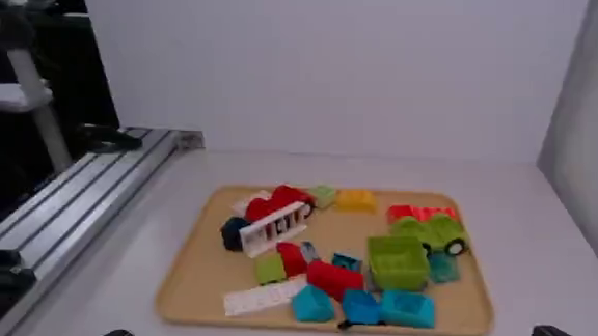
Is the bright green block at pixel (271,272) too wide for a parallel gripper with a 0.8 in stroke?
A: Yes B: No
A: Yes
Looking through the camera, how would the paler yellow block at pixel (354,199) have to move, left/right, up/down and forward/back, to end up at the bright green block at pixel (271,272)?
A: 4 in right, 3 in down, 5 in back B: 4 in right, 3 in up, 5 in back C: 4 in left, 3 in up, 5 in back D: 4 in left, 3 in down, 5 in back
D: 4 in left, 3 in down, 5 in back
